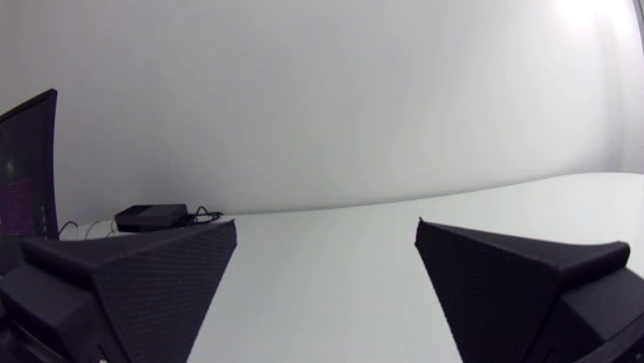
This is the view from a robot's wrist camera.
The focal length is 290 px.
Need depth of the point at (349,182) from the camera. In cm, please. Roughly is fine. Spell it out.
eighty-two centimetres
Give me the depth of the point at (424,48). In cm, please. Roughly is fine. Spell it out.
seventy centimetres
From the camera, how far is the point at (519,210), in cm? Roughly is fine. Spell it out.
sixty centimetres
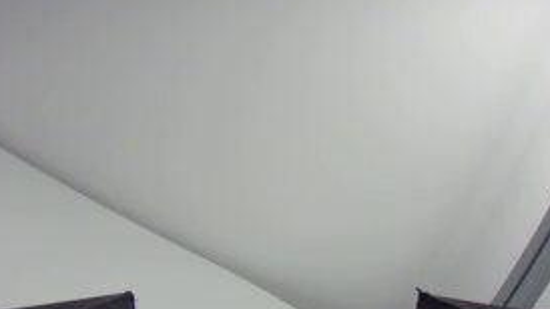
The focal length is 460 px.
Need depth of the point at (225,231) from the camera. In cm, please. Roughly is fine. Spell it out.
eighty-three centimetres
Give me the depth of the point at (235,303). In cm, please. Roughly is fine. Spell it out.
sixty-nine centimetres
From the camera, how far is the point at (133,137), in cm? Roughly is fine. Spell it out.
seventy-eight centimetres
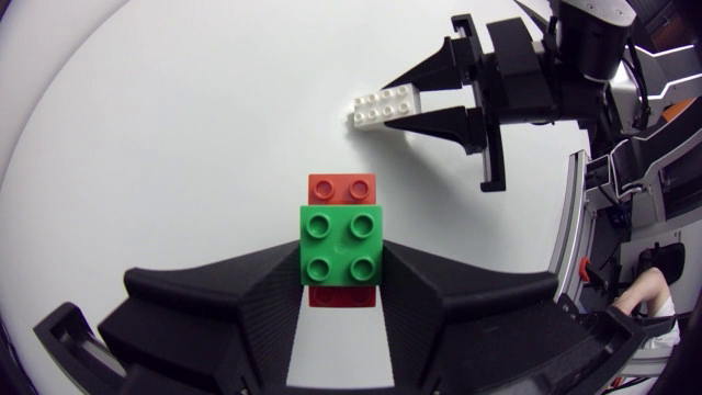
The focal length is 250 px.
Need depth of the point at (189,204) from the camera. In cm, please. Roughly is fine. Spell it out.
twenty centimetres
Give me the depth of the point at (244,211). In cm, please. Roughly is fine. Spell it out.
twenty-one centimetres
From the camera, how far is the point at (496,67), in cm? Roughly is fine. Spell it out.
fifteen centimetres
